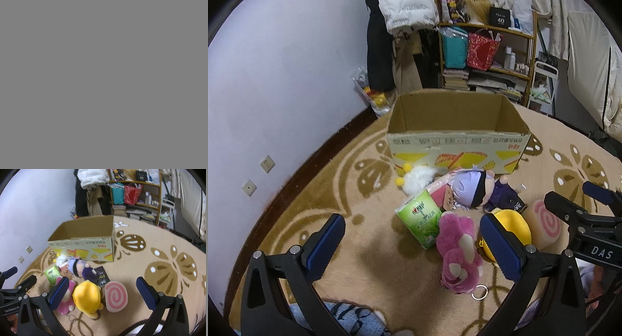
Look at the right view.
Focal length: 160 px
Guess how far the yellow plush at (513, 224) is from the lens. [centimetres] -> I'd say 19.3 centimetres.
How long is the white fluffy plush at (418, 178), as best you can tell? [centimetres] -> My estimate is 6.4 centimetres.
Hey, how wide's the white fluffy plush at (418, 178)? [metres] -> Approximately 0.037 metres.
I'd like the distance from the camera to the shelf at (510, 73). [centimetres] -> The shelf at (510, 73) sits about 81.9 centimetres away.
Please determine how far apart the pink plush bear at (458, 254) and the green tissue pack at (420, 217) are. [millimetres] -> About 71 millimetres.
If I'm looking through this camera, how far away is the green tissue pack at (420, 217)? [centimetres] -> Roughly 20.9 centimetres.
